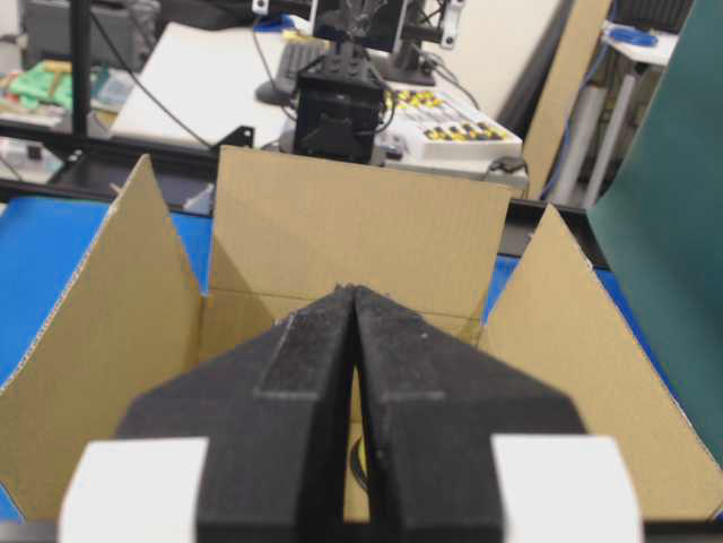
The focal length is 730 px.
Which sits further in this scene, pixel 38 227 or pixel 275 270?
pixel 38 227

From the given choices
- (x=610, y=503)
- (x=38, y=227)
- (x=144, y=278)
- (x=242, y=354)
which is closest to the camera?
(x=610, y=503)

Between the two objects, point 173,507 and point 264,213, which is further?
point 264,213

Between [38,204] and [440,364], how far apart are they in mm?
787

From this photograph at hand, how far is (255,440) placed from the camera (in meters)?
0.084

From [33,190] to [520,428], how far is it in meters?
0.834

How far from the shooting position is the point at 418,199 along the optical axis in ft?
1.554

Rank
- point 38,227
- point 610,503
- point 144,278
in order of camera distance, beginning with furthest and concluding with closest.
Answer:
point 38,227
point 144,278
point 610,503

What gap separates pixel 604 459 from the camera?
0.264 feet

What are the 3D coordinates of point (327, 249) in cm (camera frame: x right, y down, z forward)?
(-2.0, -2.2, 48.9)

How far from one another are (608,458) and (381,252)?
1.352 feet

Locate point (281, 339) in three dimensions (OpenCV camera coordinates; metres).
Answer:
(-0.012, 0.009, 0.115)

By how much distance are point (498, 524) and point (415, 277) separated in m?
0.424

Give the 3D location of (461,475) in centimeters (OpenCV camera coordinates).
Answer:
(1.1, 2.1, 8.0)

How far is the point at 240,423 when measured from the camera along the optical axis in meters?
0.089

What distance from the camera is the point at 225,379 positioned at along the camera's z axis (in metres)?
0.103

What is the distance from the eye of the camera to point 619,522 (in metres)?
0.077

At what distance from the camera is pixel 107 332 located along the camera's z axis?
1.106 ft

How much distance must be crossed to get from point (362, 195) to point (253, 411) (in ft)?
1.278

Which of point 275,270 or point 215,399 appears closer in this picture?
point 215,399

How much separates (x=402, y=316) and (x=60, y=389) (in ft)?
0.662

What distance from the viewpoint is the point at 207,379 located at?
0.105 metres

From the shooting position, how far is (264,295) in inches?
19.85
